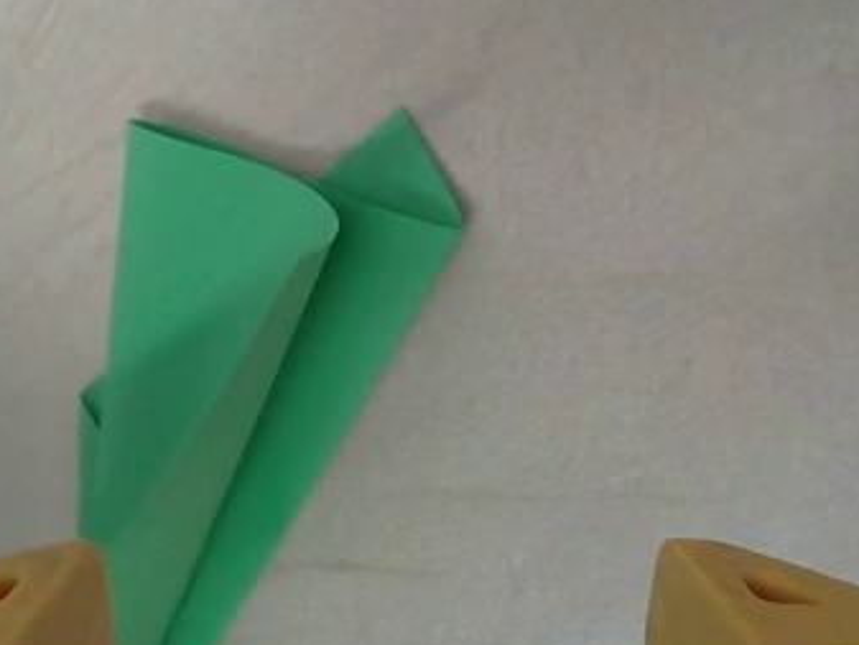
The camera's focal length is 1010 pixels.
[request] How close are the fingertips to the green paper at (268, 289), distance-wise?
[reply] ~8.7 cm.
